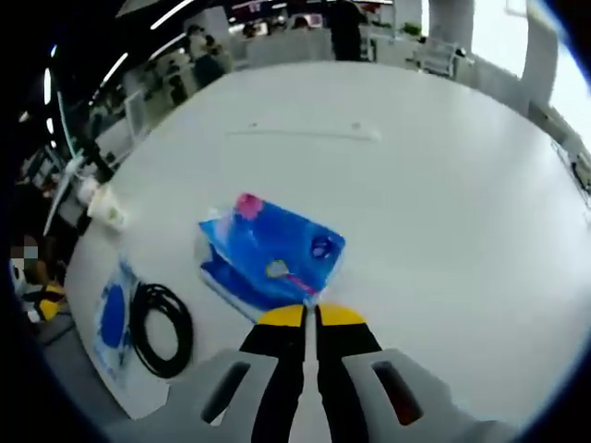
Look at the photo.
ok so the spot at pixel 430,305 and the spot at pixel 427,257, which one is further away from the camera in this shot
Answer: Depth comparison of the spot at pixel 430,305 and the spot at pixel 427,257: the farther is the spot at pixel 427,257.
Distance of the spot at pixel 283,94 from the lens?
Answer: Looking through the camera, the spot at pixel 283,94 is about 42.8 centimeters away.
How do the spot at pixel 219,296 and the spot at pixel 234,170 compare, which is closer to the camera?
Answer: From the camera's viewpoint, the closer of the spot at pixel 219,296 and the spot at pixel 234,170 is the spot at pixel 219,296.
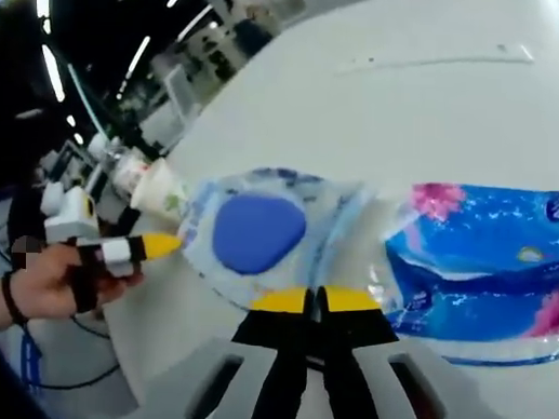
ok so the spot at pixel 346,222 and the spot at pixel 175,34, which one is further away from the camera in this shot
Answer: Depth comparison of the spot at pixel 346,222 and the spot at pixel 175,34: the farther is the spot at pixel 175,34.
Distance of the spot at pixel 128,68 from the lens?
Answer: Looking through the camera, the spot at pixel 128,68 is about 330.4 centimeters away.
How do the spot at pixel 281,85 and the spot at pixel 456,214 compare, which is closer to the camera?
Answer: From the camera's viewpoint, the closer of the spot at pixel 281,85 and the spot at pixel 456,214 is the spot at pixel 456,214.
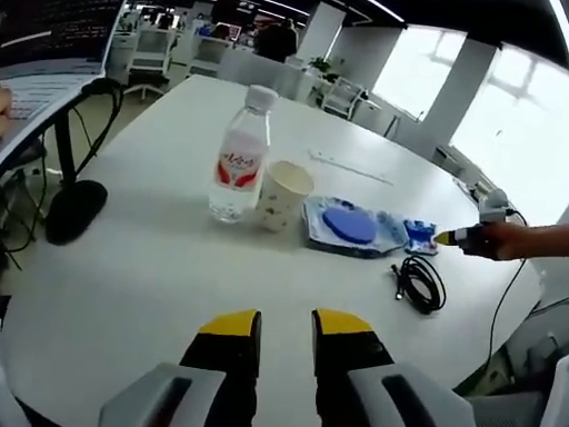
ok so the spot at pixel 317,194 and the spot at pixel 248,318, which one is further away from the camera in this shot
Answer: Depth comparison of the spot at pixel 317,194 and the spot at pixel 248,318: the farther is the spot at pixel 317,194.
Distance of the spot at pixel 462,224 from the lens?
Answer: Looking through the camera, the spot at pixel 462,224 is about 70.5 centimeters away.
How do the spot at pixel 408,314 and the spot at pixel 273,72 compare, which is closer to the camera?
Answer: From the camera's viewpoint, the closer of the spot at pixel 408,314 and the spot at pixel 273,72 is the spot at pixel 408,314.
